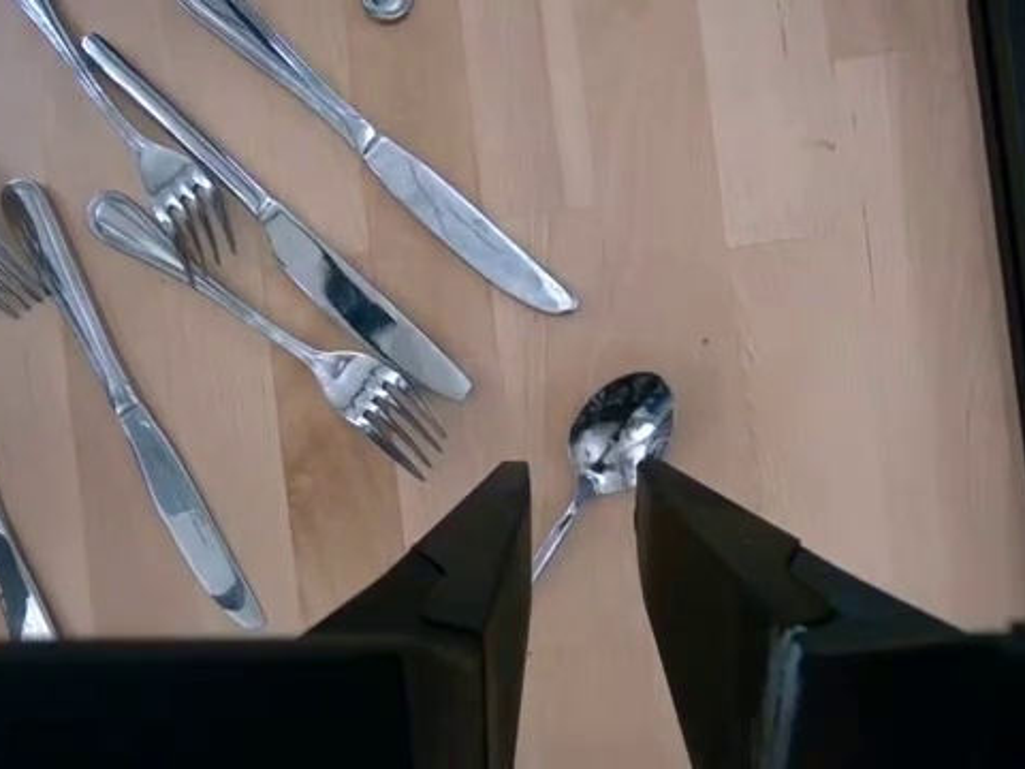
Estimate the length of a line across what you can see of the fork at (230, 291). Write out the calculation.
Actual size ~ 18.4 cm
Opposite edges: (101, 194), (441, 450)
Size in the image = sqrt((441 - 101)**2 + (450 - 194)**2) = 426 px
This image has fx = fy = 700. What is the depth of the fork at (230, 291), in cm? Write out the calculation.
Distance from the camera = focal length * actual size / size in the image = 700 * 18.4 / 426 = 30.2 cm
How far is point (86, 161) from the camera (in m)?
0.300
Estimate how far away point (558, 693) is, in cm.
27.8
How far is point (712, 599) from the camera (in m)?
0.074
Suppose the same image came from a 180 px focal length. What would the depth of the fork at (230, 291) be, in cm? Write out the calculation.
Distance from the camera = focal length * actual size / size in the image = 180 * 18.4 / 426 = 7.8 cm
